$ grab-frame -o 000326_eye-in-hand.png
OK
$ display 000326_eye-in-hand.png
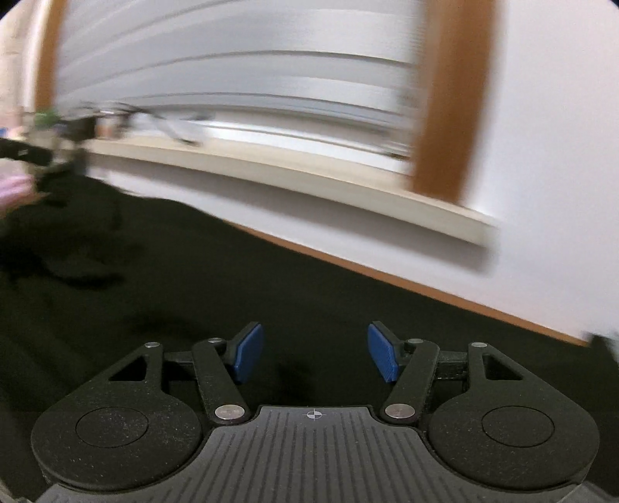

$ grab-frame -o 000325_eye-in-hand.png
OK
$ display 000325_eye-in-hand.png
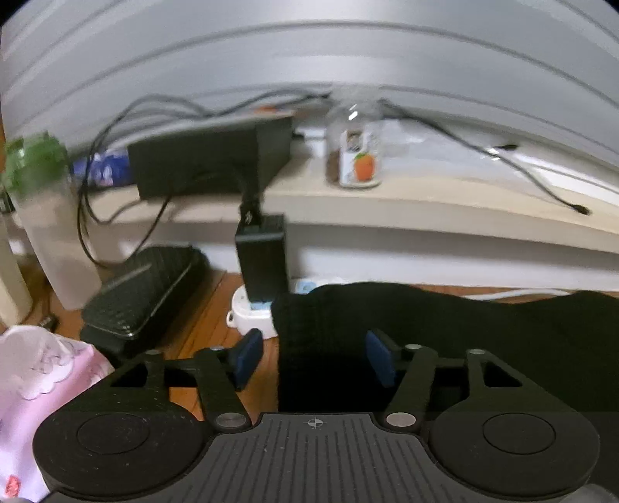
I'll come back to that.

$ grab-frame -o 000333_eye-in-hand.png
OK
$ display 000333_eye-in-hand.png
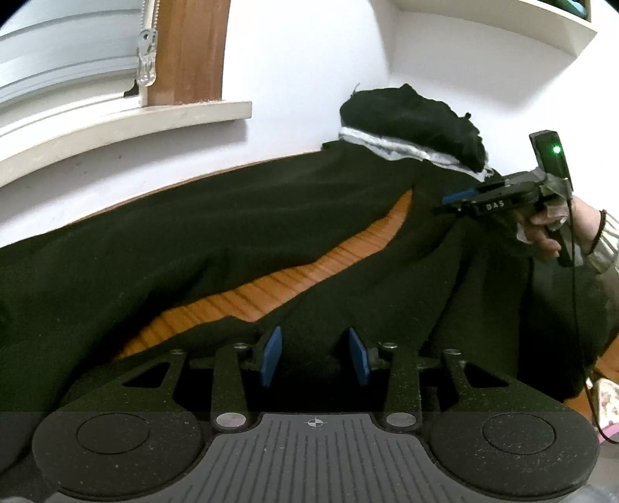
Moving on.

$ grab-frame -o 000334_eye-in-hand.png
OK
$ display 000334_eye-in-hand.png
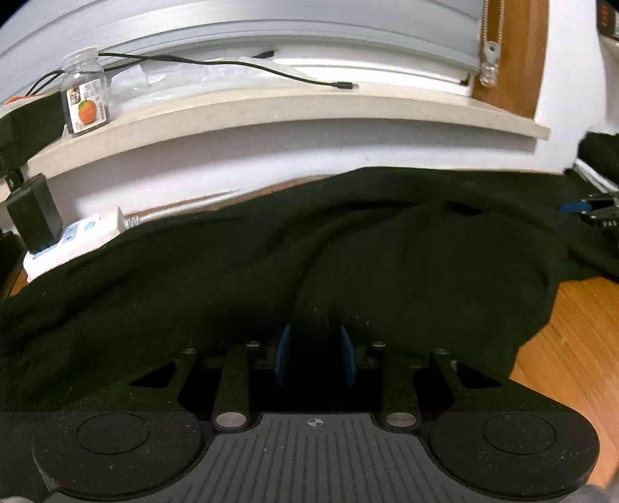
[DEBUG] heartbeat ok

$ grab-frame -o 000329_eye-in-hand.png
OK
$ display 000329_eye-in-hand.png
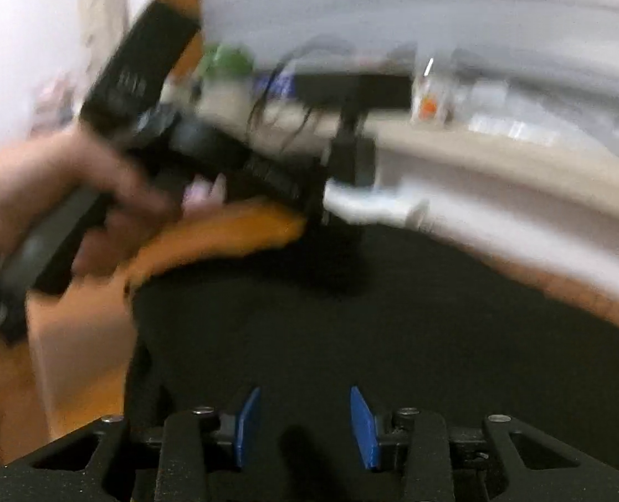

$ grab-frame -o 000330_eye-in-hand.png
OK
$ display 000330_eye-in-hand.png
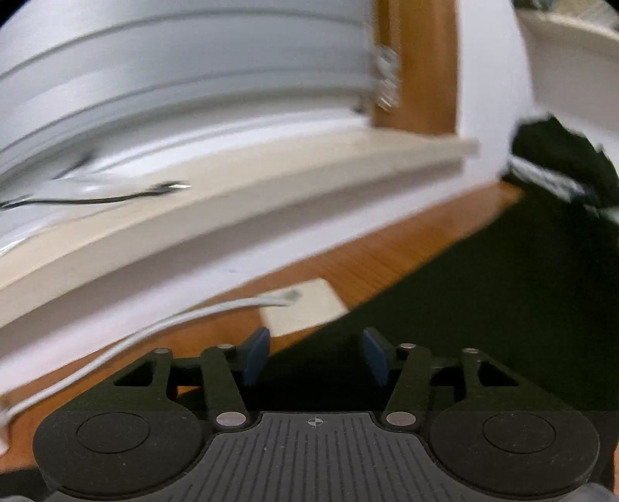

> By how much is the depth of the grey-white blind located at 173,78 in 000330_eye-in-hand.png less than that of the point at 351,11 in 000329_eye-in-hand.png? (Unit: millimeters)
359
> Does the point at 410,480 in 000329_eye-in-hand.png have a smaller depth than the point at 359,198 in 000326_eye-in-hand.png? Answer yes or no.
Yes
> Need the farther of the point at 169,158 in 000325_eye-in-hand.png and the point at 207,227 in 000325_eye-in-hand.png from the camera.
point at 207,227 in 000325_eye-in-hand.png
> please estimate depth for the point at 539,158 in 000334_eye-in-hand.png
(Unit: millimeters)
477
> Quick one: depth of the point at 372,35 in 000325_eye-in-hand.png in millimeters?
240
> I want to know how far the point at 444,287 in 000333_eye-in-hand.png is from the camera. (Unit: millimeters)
205
